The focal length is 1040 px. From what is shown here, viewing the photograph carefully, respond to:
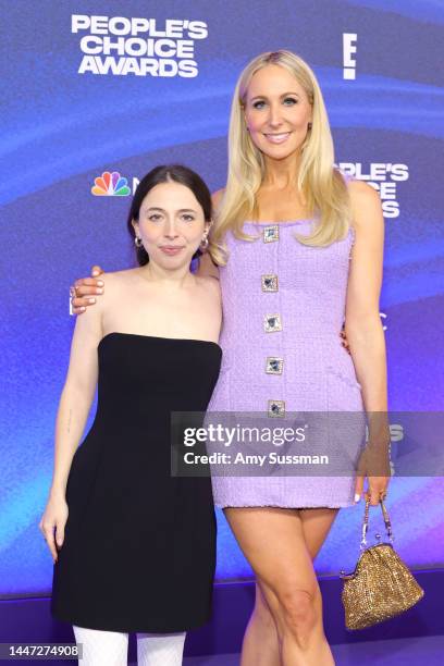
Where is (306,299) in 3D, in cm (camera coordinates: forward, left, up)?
(274, -22, 9)

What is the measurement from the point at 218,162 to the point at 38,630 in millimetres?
1888

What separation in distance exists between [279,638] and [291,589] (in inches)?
7.0

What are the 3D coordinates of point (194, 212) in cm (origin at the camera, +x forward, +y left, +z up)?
(269, 7, 31)

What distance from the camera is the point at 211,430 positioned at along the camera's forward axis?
2.67 m

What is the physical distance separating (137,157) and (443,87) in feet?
4.22

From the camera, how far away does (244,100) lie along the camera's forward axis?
2.91 meters

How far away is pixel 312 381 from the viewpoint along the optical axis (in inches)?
106

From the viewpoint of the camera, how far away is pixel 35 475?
3.91 m

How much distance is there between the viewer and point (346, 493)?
2.77m

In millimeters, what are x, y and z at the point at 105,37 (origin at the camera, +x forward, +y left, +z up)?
(3865, 433, 1093)

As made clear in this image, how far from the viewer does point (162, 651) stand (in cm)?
258

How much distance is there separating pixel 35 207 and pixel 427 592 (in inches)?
84.8

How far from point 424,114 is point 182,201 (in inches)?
73.9

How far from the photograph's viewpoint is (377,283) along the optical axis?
111 inches

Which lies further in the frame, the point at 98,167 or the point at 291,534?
the point at 98,167

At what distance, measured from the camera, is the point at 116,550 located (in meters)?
2.48

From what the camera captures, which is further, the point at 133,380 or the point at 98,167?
the point at 98,167

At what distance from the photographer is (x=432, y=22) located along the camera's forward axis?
419 cm

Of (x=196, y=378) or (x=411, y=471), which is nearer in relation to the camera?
(x=196, y=378)

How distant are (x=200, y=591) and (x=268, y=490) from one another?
0.32 m
